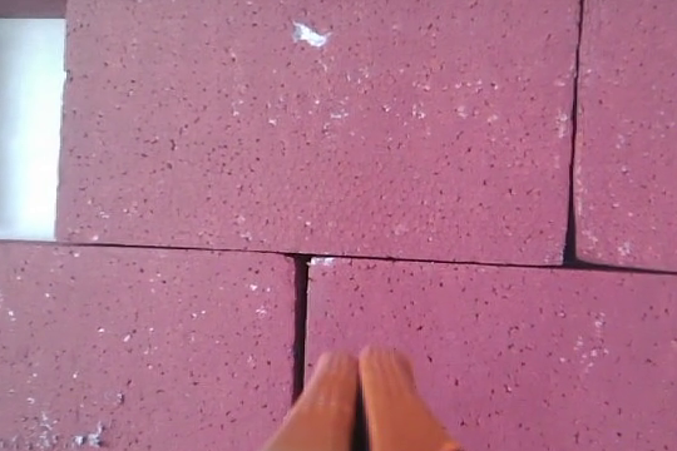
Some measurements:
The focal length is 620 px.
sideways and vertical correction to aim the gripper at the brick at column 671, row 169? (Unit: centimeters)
12.8 to the right / 0.7 up
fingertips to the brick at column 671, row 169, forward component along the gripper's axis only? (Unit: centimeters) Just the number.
14.4
